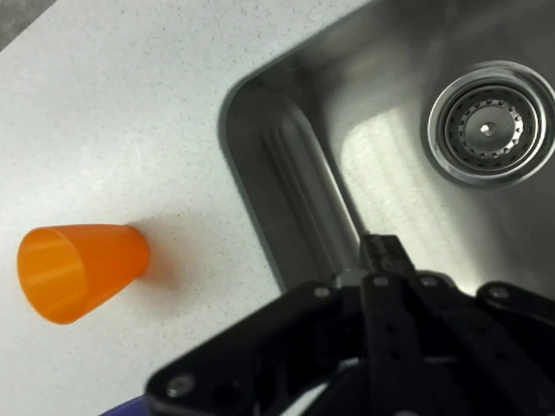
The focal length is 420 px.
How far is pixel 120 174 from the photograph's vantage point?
0.396 meters

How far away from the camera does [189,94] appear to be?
350mm

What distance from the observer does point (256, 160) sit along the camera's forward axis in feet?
1.291

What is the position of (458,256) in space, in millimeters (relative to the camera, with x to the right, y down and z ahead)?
(183, 50, 420)

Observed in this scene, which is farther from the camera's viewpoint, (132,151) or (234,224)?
(132,151)

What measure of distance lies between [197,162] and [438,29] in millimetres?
255

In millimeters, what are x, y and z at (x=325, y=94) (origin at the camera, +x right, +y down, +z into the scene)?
(50, -119, 442)

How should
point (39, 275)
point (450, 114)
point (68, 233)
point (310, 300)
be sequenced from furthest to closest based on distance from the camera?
1. point (450, 114)
2. point (39, 275)
3. point (68, 233)
4. point (310, 300)

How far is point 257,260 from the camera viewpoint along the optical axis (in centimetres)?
34.6

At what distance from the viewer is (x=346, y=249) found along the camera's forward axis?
1.455ft

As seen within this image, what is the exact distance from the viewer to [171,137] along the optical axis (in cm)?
36.5

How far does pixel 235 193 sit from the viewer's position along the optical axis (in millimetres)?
346

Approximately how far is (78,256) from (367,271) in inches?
10.03

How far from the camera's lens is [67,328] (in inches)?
18.24

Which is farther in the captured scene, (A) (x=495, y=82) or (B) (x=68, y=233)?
(A) (x=495, y=82)

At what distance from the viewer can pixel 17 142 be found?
1.475ft

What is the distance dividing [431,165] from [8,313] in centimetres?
49.8

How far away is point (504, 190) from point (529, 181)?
2.2cm

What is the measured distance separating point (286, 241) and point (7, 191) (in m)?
0.312

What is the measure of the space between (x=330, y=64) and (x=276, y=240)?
18.9cm

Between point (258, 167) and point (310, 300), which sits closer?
point (310, 300)

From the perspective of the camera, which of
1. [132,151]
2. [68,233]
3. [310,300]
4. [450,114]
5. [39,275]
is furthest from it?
[450,114]

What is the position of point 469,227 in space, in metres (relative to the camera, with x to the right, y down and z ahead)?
(0.192, 0.019, 0.415)
